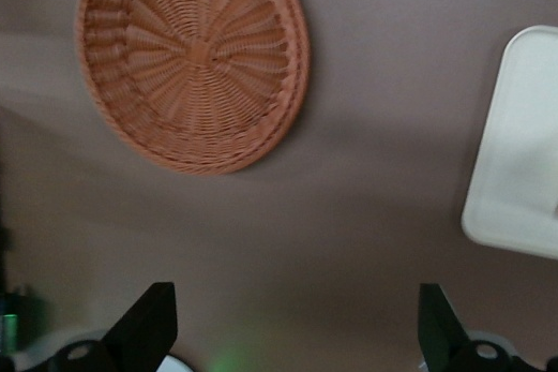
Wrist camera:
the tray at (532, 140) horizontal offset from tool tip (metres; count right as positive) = +0.250
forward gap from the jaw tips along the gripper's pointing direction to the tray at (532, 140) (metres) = 0.329
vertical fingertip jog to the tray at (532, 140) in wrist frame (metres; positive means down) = -0.017
